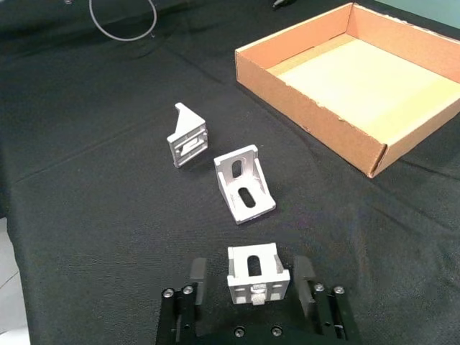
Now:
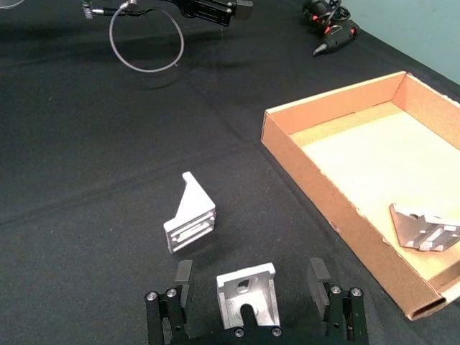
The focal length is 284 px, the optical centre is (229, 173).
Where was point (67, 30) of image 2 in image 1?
[49, 25]
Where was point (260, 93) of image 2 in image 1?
[231, 46]
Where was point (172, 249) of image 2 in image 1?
[178, 164]
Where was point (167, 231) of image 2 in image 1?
[171, 142]
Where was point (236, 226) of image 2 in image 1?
[226, 142]
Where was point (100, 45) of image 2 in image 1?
[82, 32]
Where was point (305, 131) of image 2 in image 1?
[273, 67]
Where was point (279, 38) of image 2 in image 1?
[241, 0]
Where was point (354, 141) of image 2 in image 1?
[316, 67]
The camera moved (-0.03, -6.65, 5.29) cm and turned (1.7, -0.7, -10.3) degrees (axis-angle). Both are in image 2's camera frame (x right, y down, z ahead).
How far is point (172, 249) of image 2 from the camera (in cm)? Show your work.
In image 1: (178, 164)
Lens distortion: small
Without the rotation = (178, 164) rotated by (-1.7, 0.7, 10.3) degrees = (183, 164)
Disparity in y = 164 − 249 = -85 px
Pixels from centre = 164 − 173 = -9 px
Depth = (focal length × move down − pixels from centre × move ahead) / disparity = (284 × (-6.65) − (-9) × 5.29) / (-85) = (-1888.6 − (-47.61)) / (-85) = -1840.99 / (-85) = 21.7 cm
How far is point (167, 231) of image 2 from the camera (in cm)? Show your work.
In image 1: (171, 142)
Lens distortion: small
Without the rotation = (171, 142) rotated by (-1.7, 0.7, 10.3) degrees = (180, 141)
Disparity in y = 141 − 231 = -90 px
Pixels from centre = 141 − 173 = -32 px
Depth = (focal length × move down − pixels from centre × move ahead) / disparity = (284 × (-6.65) − (-32) × 5.29) / (-90) = (-1888.6 − (-169.28)) / (-90) = -1719.32 / (-90) = 19.1 cm
